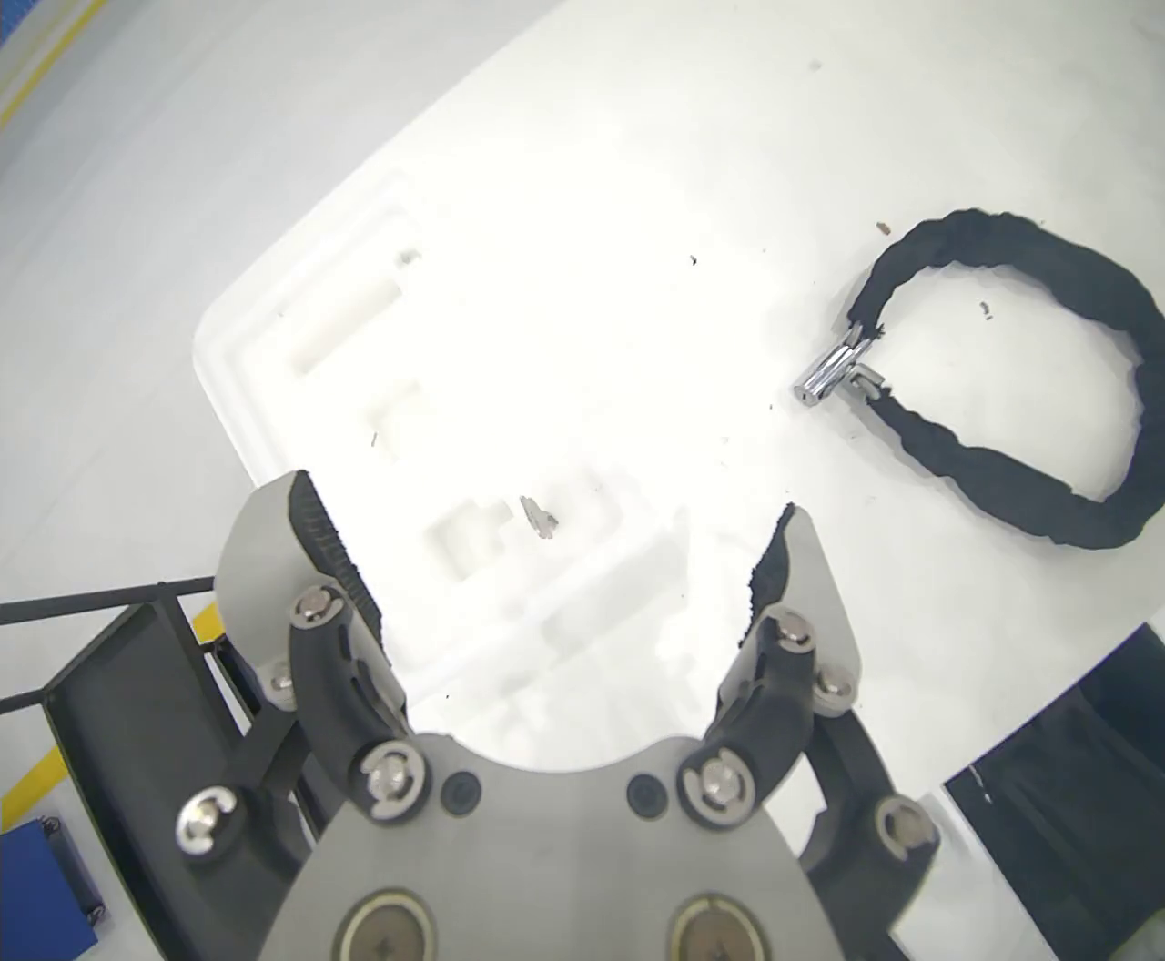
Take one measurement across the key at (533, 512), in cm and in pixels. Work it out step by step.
True size ≈ 2.8 cm
Edge pixels: (520, 499), (554, 534)
Apparent size = √((554 − 520)² + (534 − 499)²) = 49 px
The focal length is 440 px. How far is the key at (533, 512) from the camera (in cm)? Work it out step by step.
Depth = focal length × true size / apparent size = 440 × 2.8 / 49 = 25.1 cm
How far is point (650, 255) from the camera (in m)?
0.295
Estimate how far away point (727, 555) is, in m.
0.273
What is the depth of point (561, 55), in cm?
31.7
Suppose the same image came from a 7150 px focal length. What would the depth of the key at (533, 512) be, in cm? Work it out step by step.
Depth = focal length × true size / apparent size = 7150 × 2.8 / 49 = 408.6 cm
